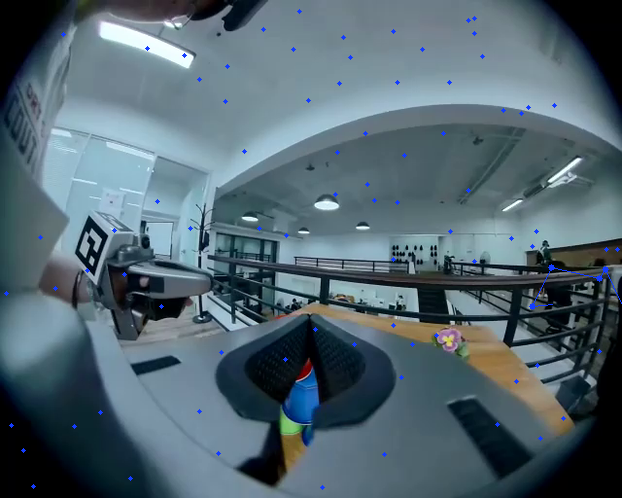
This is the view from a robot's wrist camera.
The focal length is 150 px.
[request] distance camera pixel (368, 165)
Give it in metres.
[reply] 3.30 metres.
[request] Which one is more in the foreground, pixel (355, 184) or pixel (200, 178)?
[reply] Pixel (200, 178).
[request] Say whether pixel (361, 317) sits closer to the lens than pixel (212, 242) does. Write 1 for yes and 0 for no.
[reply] 1
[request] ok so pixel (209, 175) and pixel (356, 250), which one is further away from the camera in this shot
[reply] Pixel (356, 250).
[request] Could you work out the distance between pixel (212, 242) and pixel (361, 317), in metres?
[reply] 5.87 metres.
